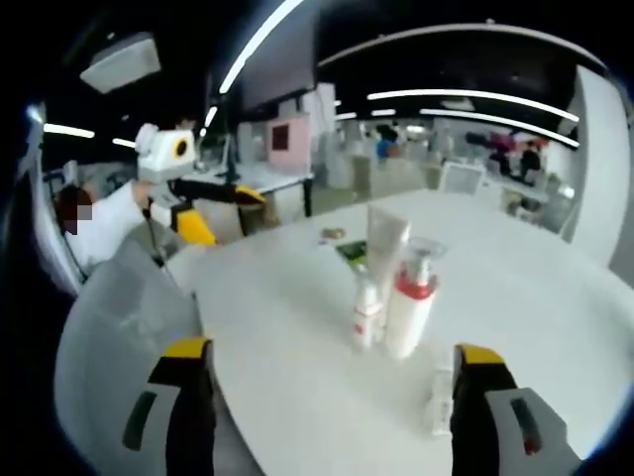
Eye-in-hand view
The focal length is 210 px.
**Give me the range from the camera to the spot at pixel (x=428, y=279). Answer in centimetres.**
19.4

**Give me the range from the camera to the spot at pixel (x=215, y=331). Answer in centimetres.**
29.7

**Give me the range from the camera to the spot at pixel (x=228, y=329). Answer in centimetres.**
30.3

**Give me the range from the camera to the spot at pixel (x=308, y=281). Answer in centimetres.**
41.7

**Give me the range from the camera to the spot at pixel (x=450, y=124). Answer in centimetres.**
287.3

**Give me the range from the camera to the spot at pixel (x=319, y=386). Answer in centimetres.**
22.2

